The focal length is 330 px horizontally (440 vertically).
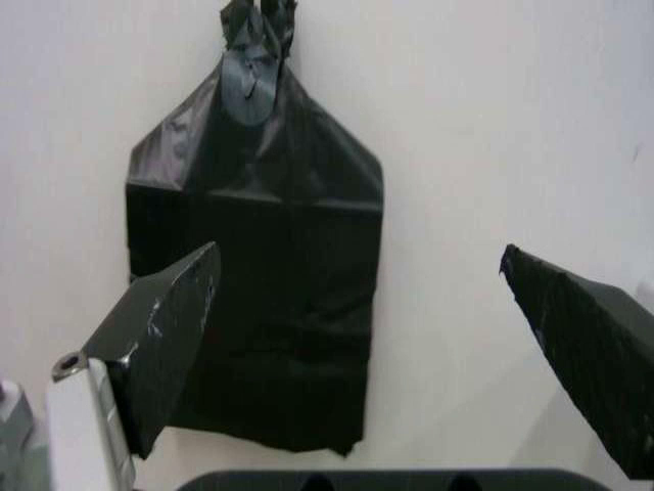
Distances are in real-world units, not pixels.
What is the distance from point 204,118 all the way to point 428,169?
266 millimetres

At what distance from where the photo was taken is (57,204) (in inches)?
17.67

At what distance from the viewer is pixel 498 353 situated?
0.446 meters

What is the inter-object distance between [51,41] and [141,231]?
21.8 cm

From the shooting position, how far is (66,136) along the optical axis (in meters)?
0.431

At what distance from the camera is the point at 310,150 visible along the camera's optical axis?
1.207ft

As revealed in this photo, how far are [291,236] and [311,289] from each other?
0.172ft

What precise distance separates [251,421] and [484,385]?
32.2 cm

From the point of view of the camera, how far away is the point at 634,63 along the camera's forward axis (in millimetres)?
372

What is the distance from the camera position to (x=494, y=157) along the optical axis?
39.9 cm

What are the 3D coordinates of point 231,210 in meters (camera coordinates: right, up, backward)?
(-0.107, 0.032, -0.383)

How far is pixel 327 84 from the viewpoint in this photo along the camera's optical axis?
396mm

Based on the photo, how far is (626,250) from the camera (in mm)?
410

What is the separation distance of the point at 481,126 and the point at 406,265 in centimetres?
15.4

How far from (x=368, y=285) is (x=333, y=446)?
0.176 meters

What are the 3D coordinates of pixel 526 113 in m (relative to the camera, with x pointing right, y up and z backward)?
(0.238, 0.118, -0.388)

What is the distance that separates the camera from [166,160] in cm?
38.0

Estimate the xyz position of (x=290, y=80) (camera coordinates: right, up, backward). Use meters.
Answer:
(-0.036, 0.135, -0.360)
